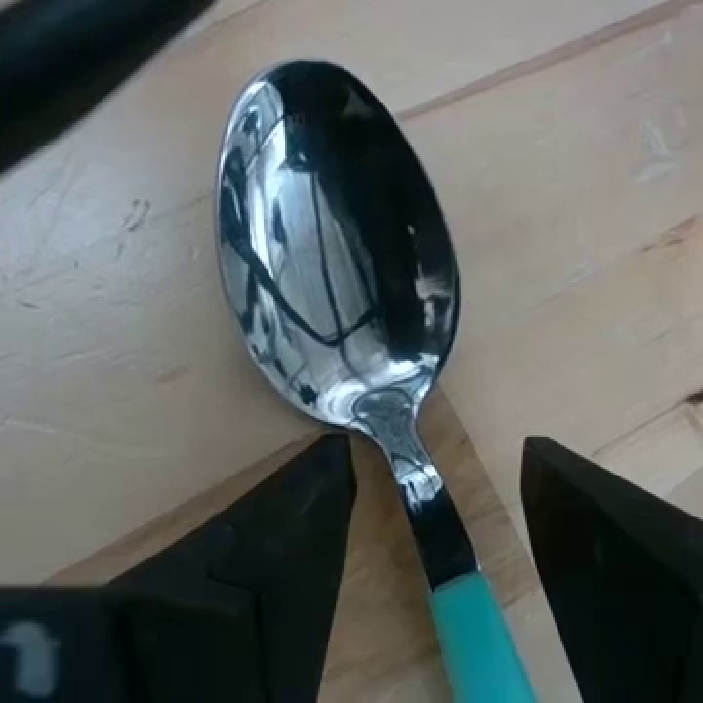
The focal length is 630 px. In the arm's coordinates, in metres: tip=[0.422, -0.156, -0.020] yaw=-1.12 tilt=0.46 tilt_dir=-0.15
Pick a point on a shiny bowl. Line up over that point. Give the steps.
Shiny bowl: at (334, 233)
Going straight down, the gripper lands at: (438, 467)
Error right in the picture ≈ -0.021 m
Error up in the picture ≈ 0.036 m
Picture right, in the arm's axes = (cos(yaw), sin(yaw)) = (cos(-1.12), sin(-1.12)) = (0.436, -0.900)
Picture up, in the arm's axes = (-sin(yaw), cos(yaw)) = (0.900, 0.436)
Move = error right × picture right + error up × picture up = -0.021 × (0.436, -0.900) + 0.036 × (0.900, 0.436) = (0.023, 0.035) m
Goal = tip + move = (0.422, -0.156) + (0.023, 0.035) = (0.445, -0.121) m
Distance to move = √(0.023² + 0.035²) = 0.042 m
Already lined up (within 0.02 m)? 0.042 ≥ 0.02, so no
